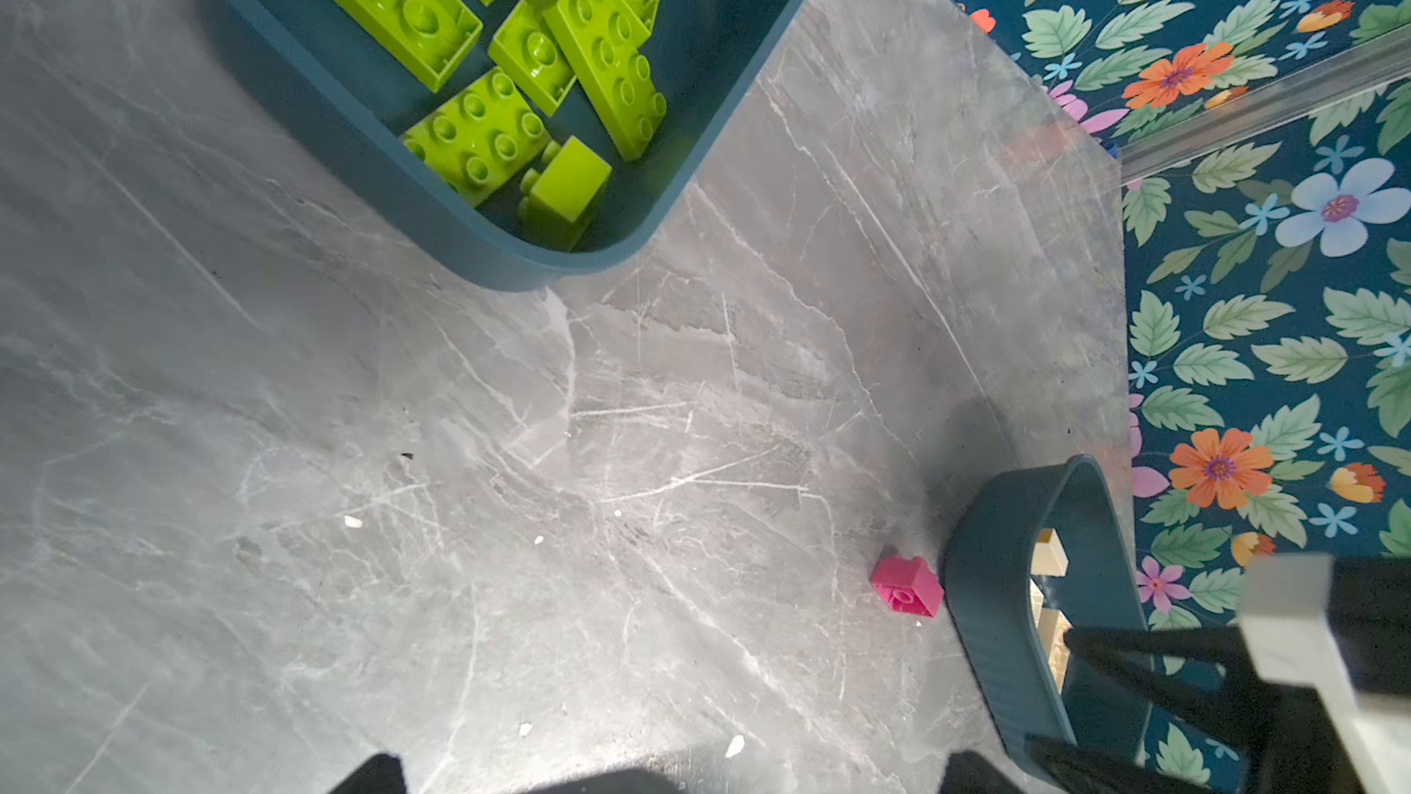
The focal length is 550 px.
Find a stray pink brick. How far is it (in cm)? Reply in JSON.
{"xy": [904, 580], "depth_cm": 34.9}
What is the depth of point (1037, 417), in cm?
51.9
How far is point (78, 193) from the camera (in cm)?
16.1
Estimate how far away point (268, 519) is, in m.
0.184
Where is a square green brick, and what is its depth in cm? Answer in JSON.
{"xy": [560, 202], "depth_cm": 21.1}
